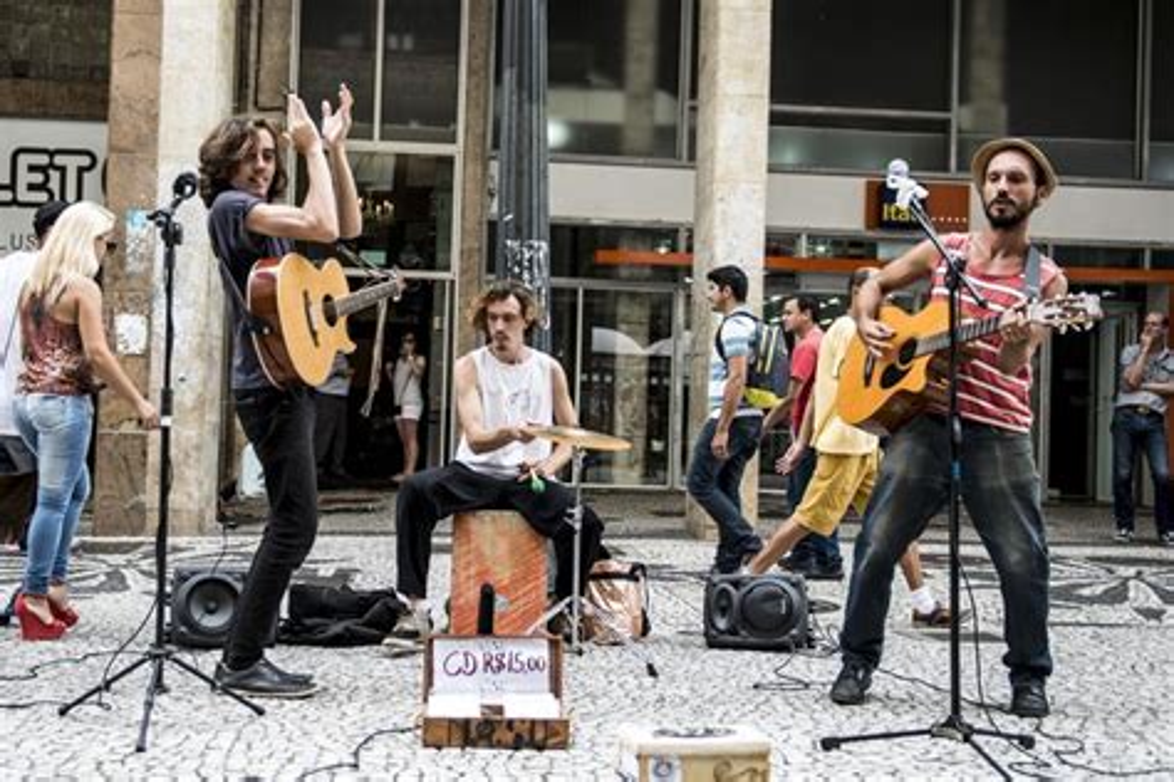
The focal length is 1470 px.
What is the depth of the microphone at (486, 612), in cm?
585.9
